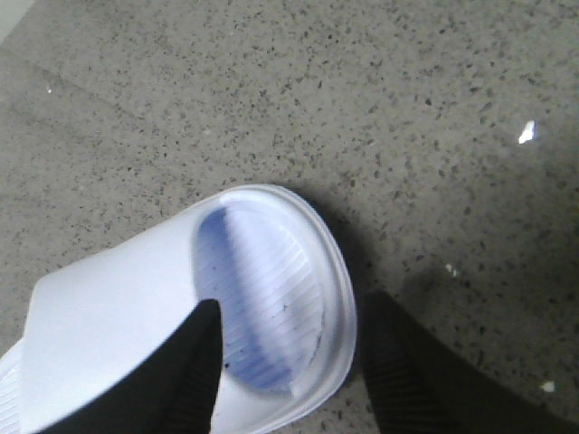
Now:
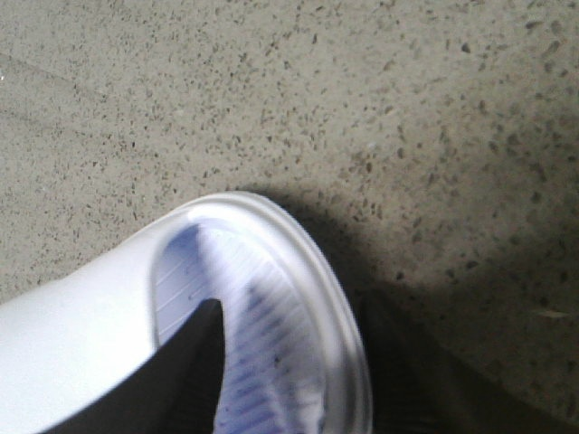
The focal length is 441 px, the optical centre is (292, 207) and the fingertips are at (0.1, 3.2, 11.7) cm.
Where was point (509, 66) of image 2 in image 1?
[457, 117]
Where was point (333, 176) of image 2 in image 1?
[325, 188]
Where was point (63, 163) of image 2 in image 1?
[101, 167]
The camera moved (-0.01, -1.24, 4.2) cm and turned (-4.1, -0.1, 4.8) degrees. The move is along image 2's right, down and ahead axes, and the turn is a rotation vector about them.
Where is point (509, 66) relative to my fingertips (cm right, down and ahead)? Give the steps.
Match in image 1: (457, 117)
Lens distortion: small
Corrected for the turn = (457, 117) rotated by (4.1, 0.1, -4.8) degrees = (451, 70)
Disparity in x = 451 - 509 = -58 px
Pixels from centre = 451 - 292 = 159 px
Depth = (focal length * move right - pixels from centre * move ahead) / disparity = (441 * (-0.01) - 159 * 4.2) / (-58) = (-4.41 - 667.8) / (-58) = -672.21 / (-58) = 11.6 cm
Right of the camera = (x - centre x) * depth / focal length = (509 - 292) * 11.6 / 441 = 5.7 cm
Down from the camera = (y - centre y) * depth / focal length = (66 - 207) * 11.6 / 441 = -3.7 cm
Offset = (right, down, depth) - fingertips = (5.7, -3.7, 11.6) - (0.1, 3.2, 11.7) = (5.6, -6.9, -0.1) cm
Between the fingers? no
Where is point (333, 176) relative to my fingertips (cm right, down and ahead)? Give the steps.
Match in image 1: (325, 188)
Lens distortion: small, but the point shifts too little to triangulate reliably
Depth ≈ 14.4 cm
Right of the camera = (x - centre x) * depth / focal length = (333 - 292) * 14.4 / 441 = 1.3 cm
Down from the camera = (y - centre y) * depth / focal length = (176 - 207) * 14.4 / 441 = -1.0 cm
Offset = (right, down, depth) - fingertips = (1.3, -1.0, 14.4) - (0.1, 3.2, 11.7) = (1.2, -4.2, 2.7) cm
Between the fingers? no
